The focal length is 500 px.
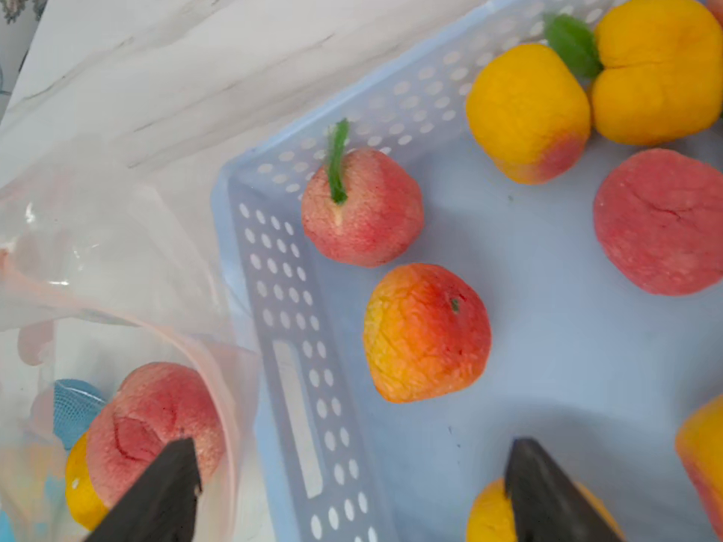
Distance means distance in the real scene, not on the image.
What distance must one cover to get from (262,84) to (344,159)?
0.150 m

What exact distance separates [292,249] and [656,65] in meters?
0.212

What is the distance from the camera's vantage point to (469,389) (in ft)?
0.923

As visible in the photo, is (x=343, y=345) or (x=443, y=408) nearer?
(x=443, y=408)

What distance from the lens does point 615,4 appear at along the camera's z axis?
23.0 centimetres

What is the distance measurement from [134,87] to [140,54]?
3.3cm

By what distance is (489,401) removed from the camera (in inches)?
10.89

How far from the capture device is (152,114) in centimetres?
42.5

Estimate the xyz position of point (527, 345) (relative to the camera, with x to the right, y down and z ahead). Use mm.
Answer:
(86, 34, 273)

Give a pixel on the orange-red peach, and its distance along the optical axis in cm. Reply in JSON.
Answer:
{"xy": [424, 333], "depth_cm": 24.0}

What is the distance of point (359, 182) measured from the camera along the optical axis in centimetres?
26.6

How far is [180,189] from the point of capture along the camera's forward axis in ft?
1.296

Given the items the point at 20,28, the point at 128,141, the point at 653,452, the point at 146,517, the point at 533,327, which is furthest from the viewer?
the point at 20,28

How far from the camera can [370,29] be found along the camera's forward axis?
13.79 inches

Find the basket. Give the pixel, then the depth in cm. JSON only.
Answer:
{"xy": [253, 300], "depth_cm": 25.6}

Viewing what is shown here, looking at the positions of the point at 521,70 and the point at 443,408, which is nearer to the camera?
the point at 521,70

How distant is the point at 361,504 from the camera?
0.269 metres

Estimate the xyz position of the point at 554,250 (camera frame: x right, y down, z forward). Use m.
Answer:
(0.103, -0.012, 0.273)

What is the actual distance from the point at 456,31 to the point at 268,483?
0.209 meters
